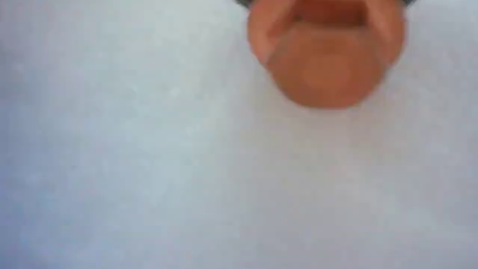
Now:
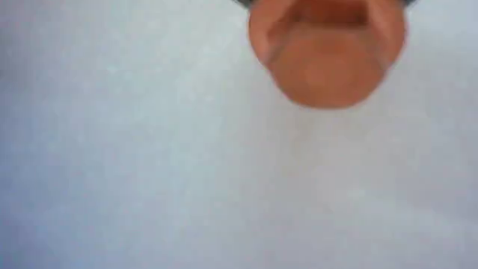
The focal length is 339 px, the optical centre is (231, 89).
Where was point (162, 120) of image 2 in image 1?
[142, 119]
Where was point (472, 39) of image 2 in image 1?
[470, 15]
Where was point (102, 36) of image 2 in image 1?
[64, 33]
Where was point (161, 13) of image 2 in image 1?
[123, 5]
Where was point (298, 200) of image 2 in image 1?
[295, 197]
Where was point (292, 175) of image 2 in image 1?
[286, 172]
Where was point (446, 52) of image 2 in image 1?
[441, 32]
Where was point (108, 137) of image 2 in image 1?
[89, 139]
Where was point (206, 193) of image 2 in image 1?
[198, 193]
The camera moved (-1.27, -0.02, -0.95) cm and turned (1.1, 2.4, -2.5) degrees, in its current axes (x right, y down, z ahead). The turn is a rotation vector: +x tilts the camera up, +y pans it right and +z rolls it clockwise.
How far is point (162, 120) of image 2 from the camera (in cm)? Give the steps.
In image 1: (142, 119)
Lens distortion: small
Corrected for the turn = (142, 119) rotated by (-1.1, -2.4, 2.5) degrees = (125, 122)
Parallax in x = 125 - 162 = -37 px
Pixels from centre = 125 - 231 = -106 px
Depth = (focal length * move right - pixels from centre * move ahead) / parallax = (339 * (-1.27) - (-106) * (-0.95)) / (-37) = (-430.53 - 100.7) / (-37) = -531.23 / (-37) = 14.4 cm
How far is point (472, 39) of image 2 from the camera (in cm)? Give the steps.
In image 1: (470, 15)
Lens distortion: small
Corrected for the turn = (470, 15) rotated by (-1.1, -2.4, 2.5) degrees = (451, 34)
Parallax in x = 451 - 472 = -21 px
Pixels from centre = 451 - 231 = 220 px
Depth = (focal length * move right - pixels from centre * move ahead) / parallax = (339 * (-1.27) - 220 * (-0.95)) / (-21) = (-430.53 - (-209)) / (-21) = -221.53 / (-21) = 10.5 cm
